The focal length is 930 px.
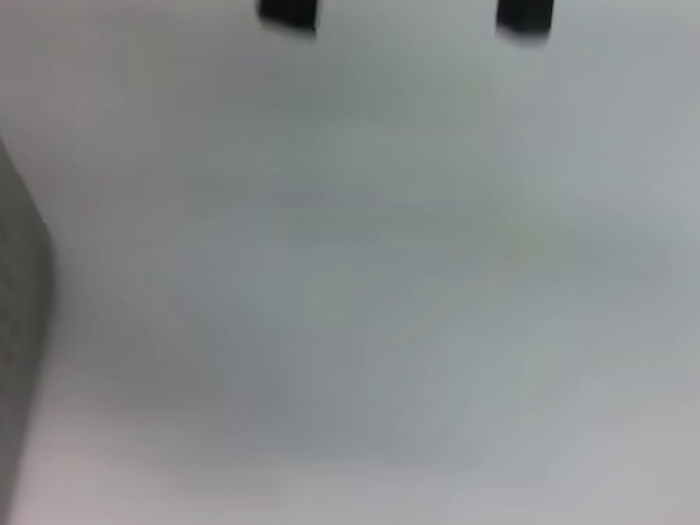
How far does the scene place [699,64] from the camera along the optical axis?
0.37 m

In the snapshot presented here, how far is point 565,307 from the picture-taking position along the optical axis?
32.3 centimetres

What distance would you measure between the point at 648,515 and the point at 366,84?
0.19 metres

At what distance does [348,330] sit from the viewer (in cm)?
32.0

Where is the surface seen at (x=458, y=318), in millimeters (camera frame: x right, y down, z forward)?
(38, 19, 322)

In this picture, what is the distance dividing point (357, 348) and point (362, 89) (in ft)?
0.37

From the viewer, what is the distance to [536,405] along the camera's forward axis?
1.006 feet

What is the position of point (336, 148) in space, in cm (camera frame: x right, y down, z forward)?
(-0.5, -4.4, 35.6)

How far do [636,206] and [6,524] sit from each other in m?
0.24

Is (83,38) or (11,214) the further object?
(83,38)

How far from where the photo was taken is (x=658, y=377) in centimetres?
31.0

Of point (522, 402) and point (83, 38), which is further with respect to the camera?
point (83, 38)

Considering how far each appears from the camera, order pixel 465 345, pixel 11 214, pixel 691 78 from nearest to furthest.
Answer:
pixel 11 214 < pixel 465 345 < pixel 691 78

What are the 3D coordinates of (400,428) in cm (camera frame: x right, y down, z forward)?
(1.6, 5.4, 30.4)

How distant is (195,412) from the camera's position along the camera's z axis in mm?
308

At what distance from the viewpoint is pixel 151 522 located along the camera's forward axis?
0.29m

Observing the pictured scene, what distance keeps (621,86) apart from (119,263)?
0.673ft

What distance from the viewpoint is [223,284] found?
0.33 m

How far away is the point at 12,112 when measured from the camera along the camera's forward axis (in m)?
0.37

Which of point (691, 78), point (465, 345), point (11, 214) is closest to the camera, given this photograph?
point (11, 214)

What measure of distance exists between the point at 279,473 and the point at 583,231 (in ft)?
0.46

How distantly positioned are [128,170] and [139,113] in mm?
26

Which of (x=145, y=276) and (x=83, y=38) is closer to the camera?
(x=145, y=276)
